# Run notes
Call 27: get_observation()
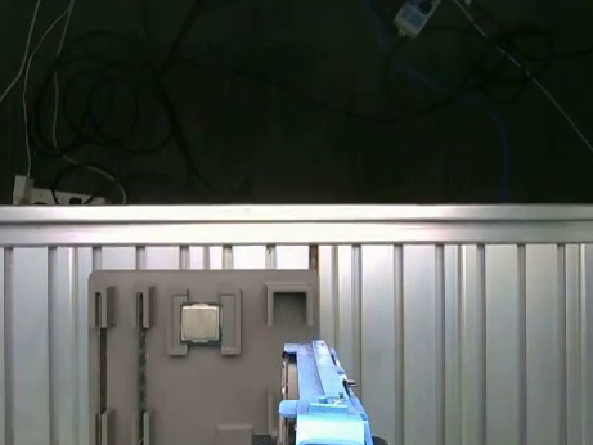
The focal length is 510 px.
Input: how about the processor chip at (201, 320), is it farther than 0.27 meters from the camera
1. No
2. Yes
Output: 2
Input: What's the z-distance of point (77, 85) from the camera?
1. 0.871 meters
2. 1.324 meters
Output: 2
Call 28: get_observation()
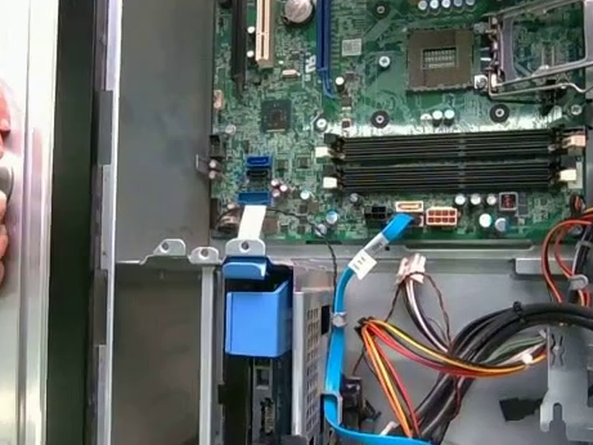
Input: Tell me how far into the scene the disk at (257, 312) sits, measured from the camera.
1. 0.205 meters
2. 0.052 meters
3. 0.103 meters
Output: 1
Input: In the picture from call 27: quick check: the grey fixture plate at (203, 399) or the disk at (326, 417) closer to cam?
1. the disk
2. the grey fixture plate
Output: 1
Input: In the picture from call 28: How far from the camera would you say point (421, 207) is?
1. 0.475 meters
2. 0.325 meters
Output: 2
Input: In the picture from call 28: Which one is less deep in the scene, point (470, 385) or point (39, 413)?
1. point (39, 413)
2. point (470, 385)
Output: 2
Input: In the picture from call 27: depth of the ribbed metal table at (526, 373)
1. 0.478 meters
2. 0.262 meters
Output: 1
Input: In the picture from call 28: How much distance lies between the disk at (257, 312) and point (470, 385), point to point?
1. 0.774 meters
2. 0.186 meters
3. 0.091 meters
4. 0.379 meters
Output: 2
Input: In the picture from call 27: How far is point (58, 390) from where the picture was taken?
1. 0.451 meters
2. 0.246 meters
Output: 1
